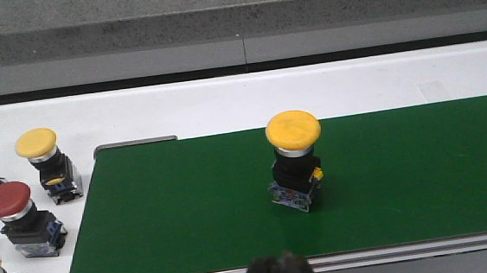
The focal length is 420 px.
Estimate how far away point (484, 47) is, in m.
0.578
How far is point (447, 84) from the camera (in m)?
0.535
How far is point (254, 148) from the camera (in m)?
0.387
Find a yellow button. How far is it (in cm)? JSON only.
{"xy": [292, 130], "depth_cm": 29.1}
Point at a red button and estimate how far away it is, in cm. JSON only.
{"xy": [14, 192], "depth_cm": 36.4}
